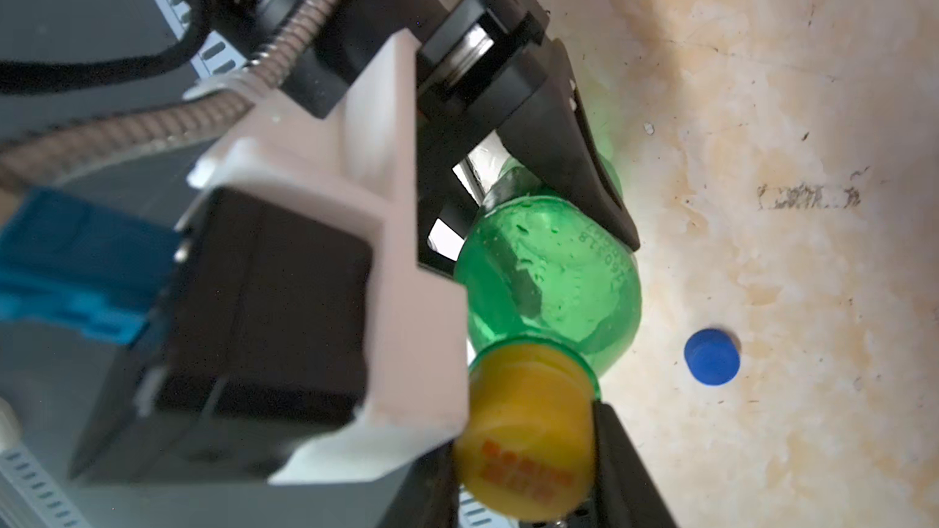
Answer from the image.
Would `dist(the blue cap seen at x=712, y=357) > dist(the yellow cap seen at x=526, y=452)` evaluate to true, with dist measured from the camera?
Yes
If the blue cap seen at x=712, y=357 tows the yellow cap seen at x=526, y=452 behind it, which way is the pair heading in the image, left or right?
Right
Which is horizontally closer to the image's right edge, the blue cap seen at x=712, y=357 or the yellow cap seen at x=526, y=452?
The blue cap
